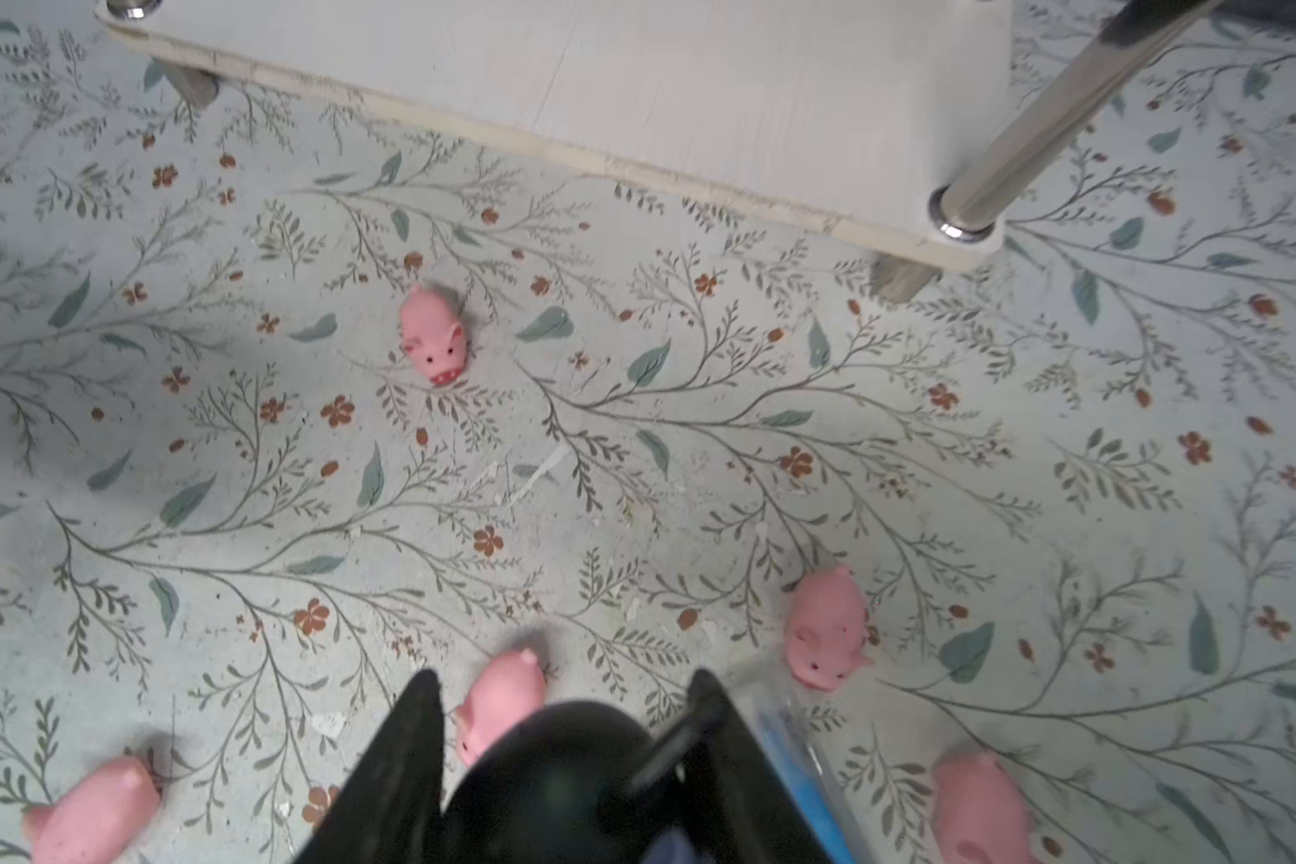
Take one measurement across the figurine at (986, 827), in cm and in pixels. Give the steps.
Actual span ≈ 3.6 cm
Edges: (939, 847), (1027, 811)
Span in the image = √((1027 − 939)² + (847 − 811)²) = 95 px
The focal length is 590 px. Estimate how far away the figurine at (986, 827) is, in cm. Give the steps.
Depth = focal length × actual span ÷ span in the image = 590 × 3.6 ÷ 95 = 22.4 cm
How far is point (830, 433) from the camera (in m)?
0.31
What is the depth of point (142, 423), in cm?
31.3
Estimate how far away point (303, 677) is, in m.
0.27
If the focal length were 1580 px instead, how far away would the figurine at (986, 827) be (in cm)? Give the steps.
Depth = focal length × actual span ÷ span in the image = 1580 × 3.6 ÷ 95 = 59.9 cm
